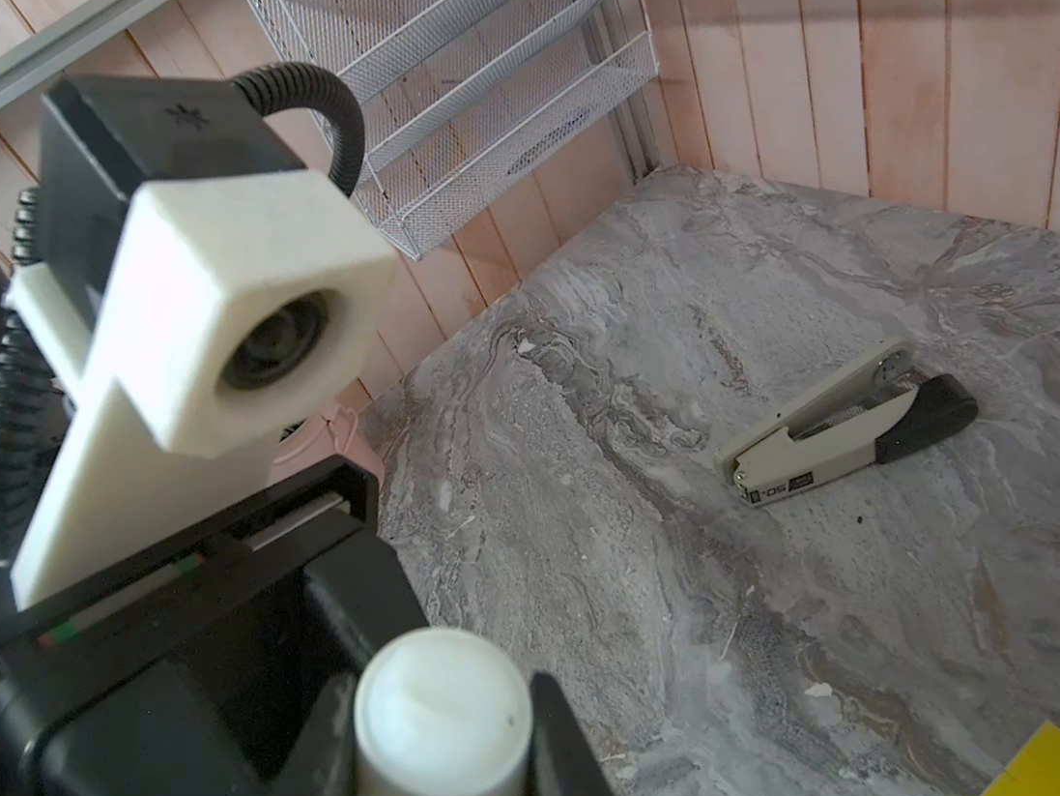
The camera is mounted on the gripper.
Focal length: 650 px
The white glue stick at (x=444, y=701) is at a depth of 3.1 in.
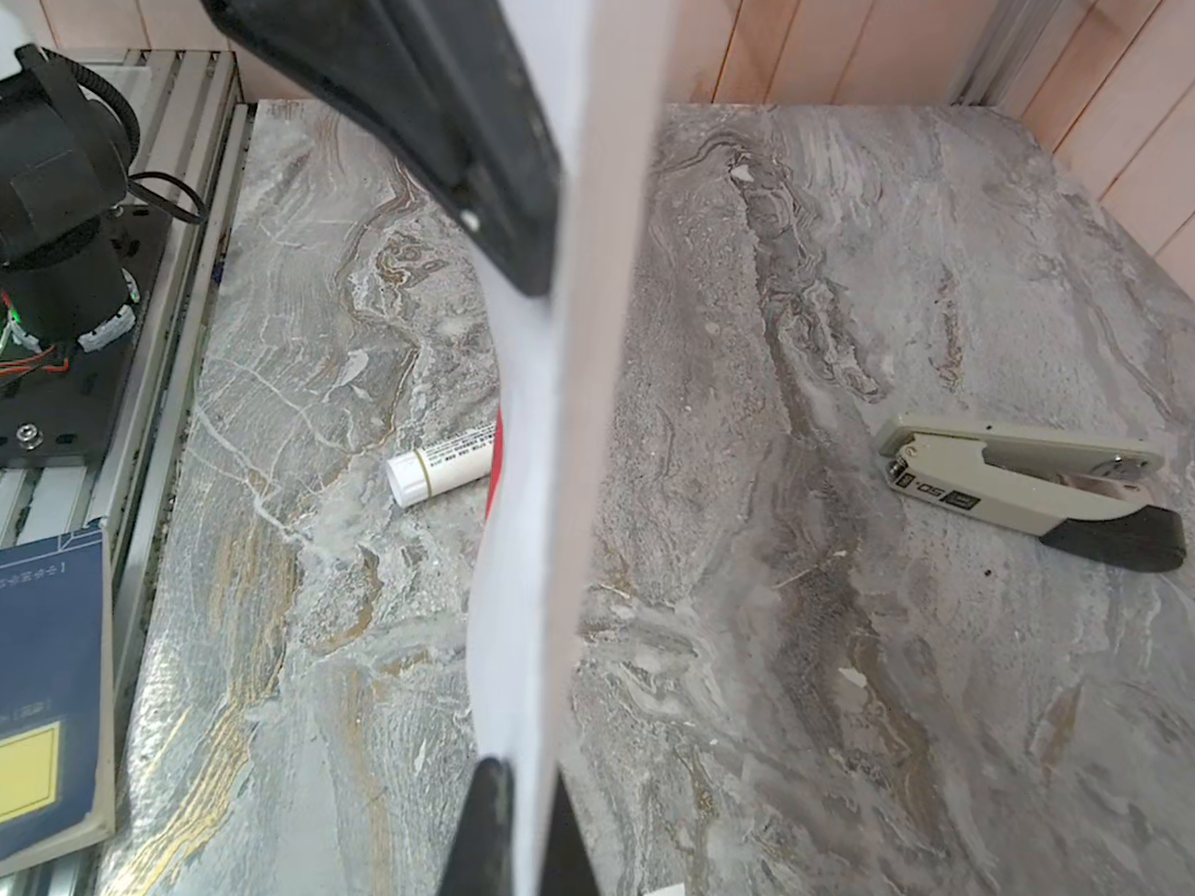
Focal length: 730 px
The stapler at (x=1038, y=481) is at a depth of 15.6 in.
